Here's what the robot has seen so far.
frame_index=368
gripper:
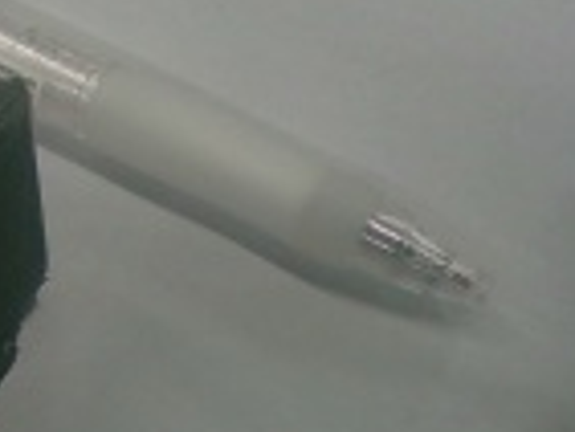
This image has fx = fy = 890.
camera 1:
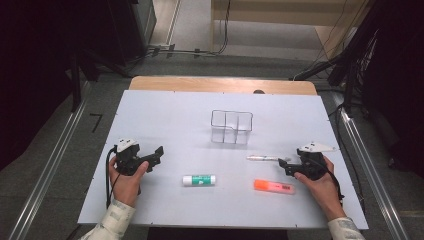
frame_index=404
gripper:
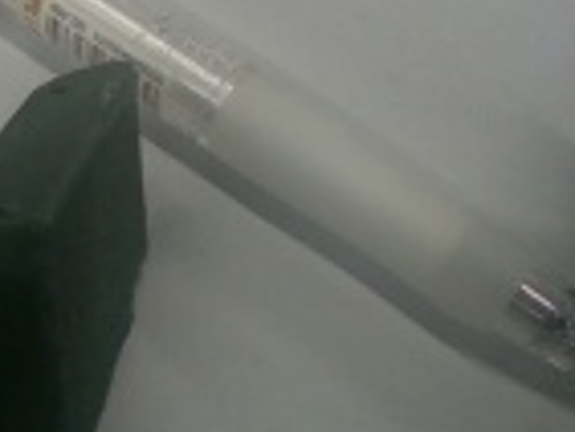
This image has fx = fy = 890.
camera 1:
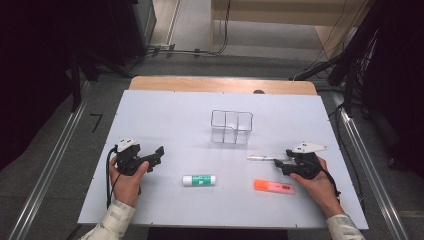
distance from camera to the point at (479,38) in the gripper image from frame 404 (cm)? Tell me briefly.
The point at (479,38) in the gripper image from frame 404 sits 11.7cm from the camera.
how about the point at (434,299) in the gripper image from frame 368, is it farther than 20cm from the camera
no
